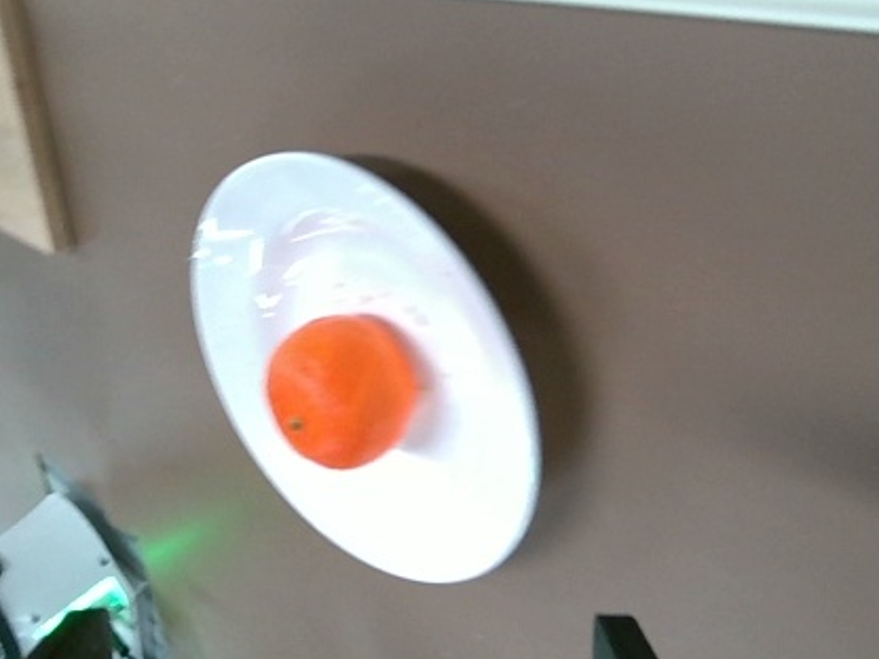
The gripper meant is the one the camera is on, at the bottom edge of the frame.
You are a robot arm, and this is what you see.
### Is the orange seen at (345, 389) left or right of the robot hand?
left

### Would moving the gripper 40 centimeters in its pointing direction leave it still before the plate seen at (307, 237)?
No

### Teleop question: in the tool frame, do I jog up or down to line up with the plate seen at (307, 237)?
up

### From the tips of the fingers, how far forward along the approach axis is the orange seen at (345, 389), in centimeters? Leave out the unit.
19.7

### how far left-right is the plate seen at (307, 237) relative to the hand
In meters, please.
left by 0.038

